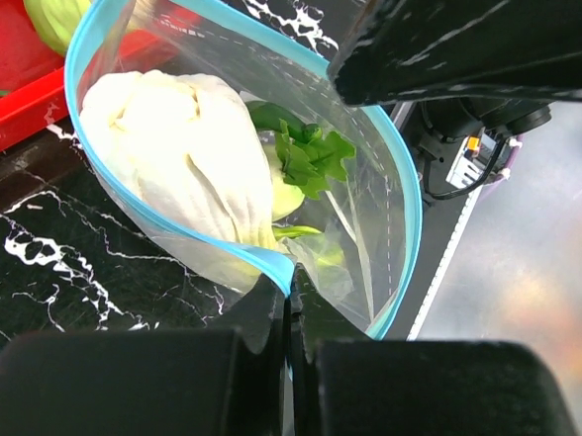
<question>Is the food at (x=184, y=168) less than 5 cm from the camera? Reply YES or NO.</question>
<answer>NO</answer>
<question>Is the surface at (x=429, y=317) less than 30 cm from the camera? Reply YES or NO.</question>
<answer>NO</answer>
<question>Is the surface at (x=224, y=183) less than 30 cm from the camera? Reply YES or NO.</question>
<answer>YES</answer>
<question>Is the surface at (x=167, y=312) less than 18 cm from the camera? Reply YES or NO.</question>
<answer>NO</answer>
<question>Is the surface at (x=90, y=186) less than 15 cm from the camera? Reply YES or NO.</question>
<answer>NO</answer>
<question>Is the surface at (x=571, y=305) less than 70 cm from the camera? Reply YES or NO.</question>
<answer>YES</answer>
